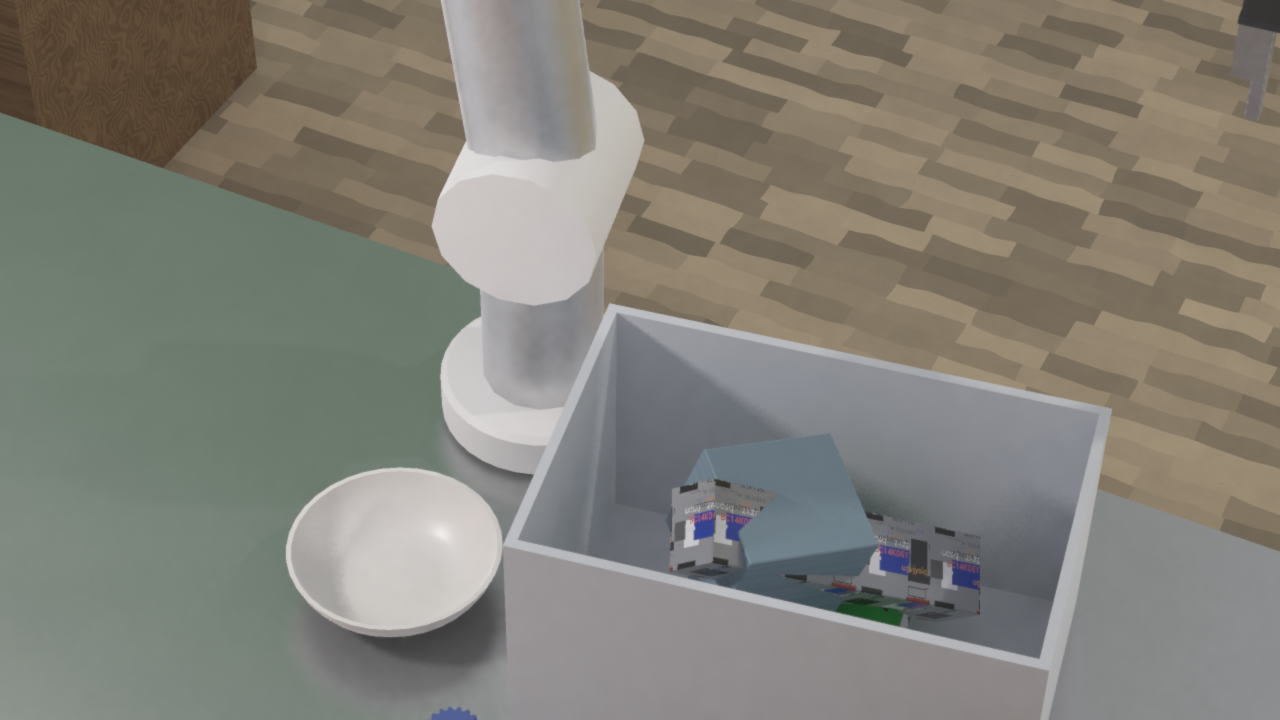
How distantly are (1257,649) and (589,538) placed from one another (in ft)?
1.347

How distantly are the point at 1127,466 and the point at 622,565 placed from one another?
152.3cm

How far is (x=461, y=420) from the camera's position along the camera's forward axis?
175.5 centimetres

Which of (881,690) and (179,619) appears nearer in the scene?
(881,690)

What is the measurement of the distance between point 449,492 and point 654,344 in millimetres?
175

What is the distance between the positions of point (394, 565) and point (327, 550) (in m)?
0.042

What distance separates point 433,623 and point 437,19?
191.8 cm

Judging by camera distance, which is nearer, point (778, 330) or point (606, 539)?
point (606, 539)

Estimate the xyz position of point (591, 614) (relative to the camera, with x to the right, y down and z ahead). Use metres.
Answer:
(-0.027, 0.140, 1.509)

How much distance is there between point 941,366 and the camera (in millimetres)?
3014

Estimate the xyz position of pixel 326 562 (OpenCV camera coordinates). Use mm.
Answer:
(-193, 125, 1691)

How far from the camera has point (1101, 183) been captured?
10.616 ft

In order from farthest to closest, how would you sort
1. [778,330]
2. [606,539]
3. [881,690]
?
[778,330], [606,539], [881,690]

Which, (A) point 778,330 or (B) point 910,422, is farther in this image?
(A) point 778,330

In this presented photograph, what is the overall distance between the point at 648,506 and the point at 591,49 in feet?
5.721

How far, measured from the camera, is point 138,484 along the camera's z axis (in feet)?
5.743

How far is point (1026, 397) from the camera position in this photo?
1.574 m

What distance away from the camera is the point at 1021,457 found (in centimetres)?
160.7

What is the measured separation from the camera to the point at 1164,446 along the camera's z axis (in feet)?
9.616

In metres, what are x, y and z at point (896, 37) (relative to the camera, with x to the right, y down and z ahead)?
(0.320, -0.403, 3.431)

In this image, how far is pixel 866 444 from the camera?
1.637 meters

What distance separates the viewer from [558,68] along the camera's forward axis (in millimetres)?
1575

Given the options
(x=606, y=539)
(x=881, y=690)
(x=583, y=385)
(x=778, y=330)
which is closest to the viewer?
(x=881, y=690)
